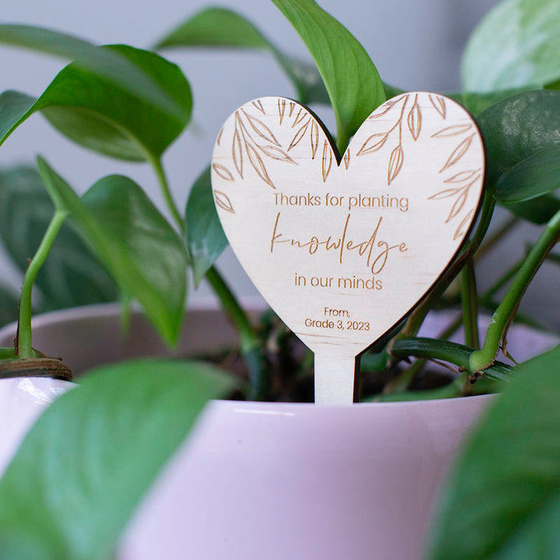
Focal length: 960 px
Operator: Set the gripper width for the wooden heart plant stake @ (x=347, y=218): how wide is it? Round it.
Robot: ~0.07 meters
Operator: In the real world, how long is the plant stem @ (x=29, y=285)? Round it.
Robot: ~0.04 meters
